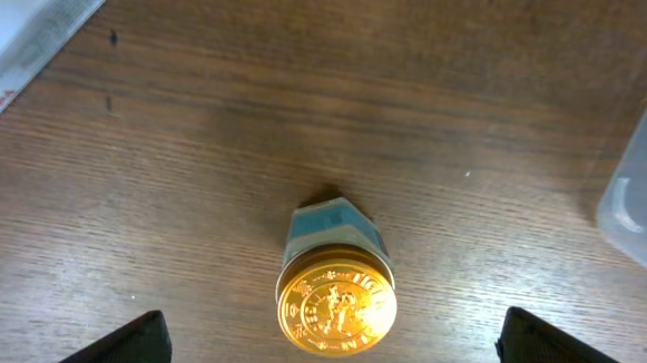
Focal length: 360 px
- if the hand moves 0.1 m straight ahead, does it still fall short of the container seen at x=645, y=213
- No.
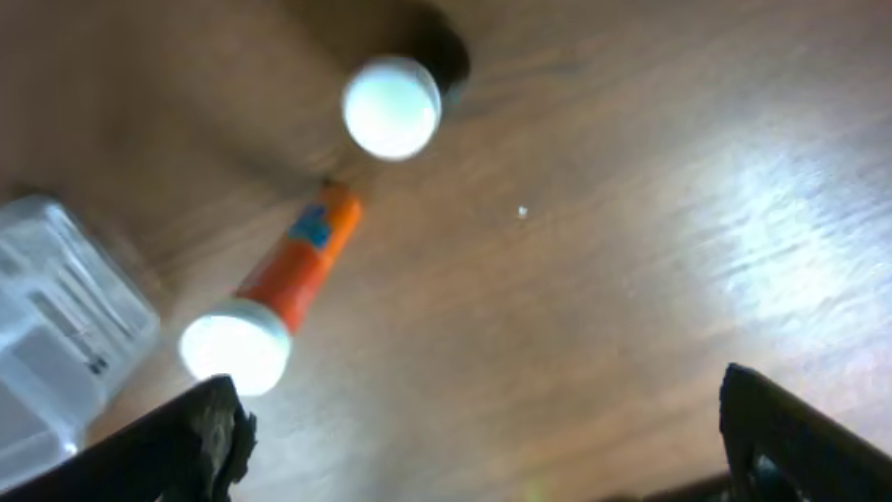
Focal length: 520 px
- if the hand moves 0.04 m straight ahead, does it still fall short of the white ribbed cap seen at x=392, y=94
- Yes.
